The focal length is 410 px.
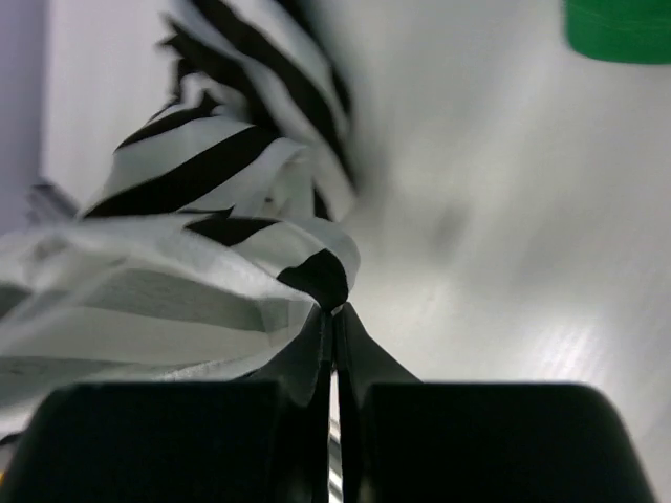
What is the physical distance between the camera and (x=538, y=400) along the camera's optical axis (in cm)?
3.3

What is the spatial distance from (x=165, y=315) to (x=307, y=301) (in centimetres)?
6.3

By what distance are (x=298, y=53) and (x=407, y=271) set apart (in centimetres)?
15.6

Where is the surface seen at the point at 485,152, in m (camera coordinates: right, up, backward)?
(0.081, 0.057, -0.226)

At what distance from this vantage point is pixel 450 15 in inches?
8.98

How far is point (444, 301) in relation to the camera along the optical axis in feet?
0.821

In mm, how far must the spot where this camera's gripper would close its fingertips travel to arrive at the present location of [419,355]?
134

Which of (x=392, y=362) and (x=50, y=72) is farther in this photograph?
(x=50, y=72)

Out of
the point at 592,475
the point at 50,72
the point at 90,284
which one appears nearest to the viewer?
the point at 592,475

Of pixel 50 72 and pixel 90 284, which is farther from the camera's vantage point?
pixel 50 72

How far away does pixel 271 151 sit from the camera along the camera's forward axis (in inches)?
9.35

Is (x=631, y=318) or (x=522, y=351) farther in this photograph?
(x=522, y=351)

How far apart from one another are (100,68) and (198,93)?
0.219m

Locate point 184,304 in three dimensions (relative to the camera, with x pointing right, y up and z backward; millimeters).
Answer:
(-63, -20, -165)

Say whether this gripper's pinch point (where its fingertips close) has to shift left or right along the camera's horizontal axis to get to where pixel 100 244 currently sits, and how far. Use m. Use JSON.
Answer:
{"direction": "left", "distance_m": 0.098}

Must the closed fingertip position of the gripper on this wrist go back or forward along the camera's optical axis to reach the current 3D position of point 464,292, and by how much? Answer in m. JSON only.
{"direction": "forward", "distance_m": 0.092}

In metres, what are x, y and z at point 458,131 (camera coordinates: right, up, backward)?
(0.068, 0.071, -0.233)

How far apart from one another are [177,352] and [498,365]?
173mm

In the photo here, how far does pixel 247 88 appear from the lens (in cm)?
27.5

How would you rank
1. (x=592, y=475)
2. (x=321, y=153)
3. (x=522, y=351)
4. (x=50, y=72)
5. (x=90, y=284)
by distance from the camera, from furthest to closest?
1. (x=50, y=72)
2. (x=321, y=153)
3. (x=522, y=351)
4. (x=90, y=284)
5. (x=592, y=475)

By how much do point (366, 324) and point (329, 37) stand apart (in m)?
0.234

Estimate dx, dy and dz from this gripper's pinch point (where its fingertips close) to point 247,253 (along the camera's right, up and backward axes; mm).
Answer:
(-34, 21, -10)

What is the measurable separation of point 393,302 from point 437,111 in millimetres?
121

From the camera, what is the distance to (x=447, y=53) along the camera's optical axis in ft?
0.760

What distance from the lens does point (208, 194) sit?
0.220 meters

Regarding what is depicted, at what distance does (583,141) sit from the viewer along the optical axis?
0.198m

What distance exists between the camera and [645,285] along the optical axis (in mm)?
189
